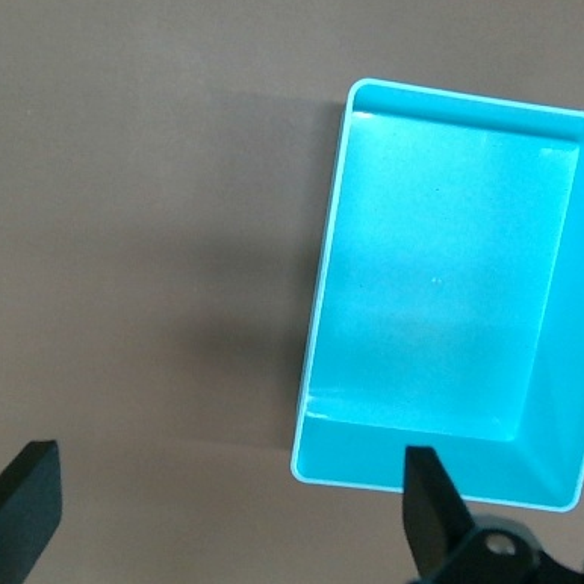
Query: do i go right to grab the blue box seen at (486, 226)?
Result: Yes.
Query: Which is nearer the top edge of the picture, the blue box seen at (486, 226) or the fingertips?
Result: The blue box seen at (486, 226).
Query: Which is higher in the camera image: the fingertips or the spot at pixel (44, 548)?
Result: The fingertips.
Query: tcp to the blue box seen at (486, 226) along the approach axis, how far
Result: Approx. 0.380 m.
